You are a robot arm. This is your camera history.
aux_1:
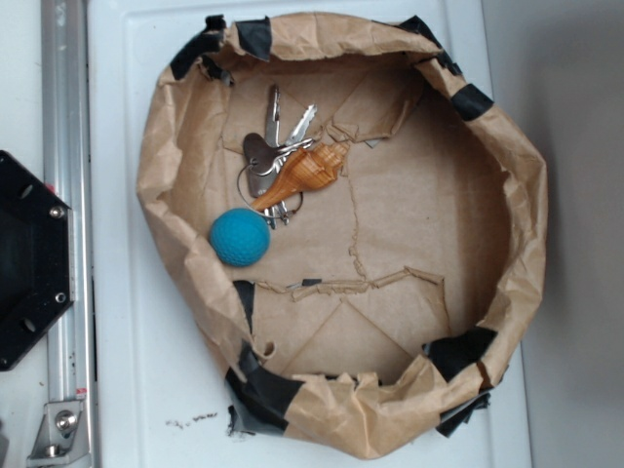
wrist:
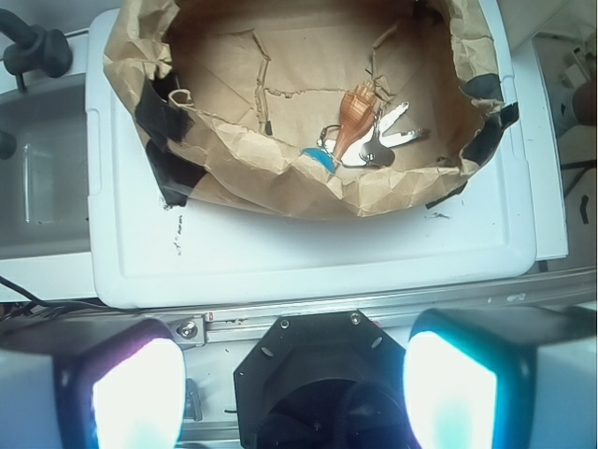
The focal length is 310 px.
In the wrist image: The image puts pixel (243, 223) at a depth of 28.6cm.
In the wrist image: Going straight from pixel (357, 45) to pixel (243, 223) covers 20.2cm.
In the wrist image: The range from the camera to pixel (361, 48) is 28.8cm.
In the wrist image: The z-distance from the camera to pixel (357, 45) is 28.8cm.
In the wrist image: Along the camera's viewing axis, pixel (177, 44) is 28.4cm out.
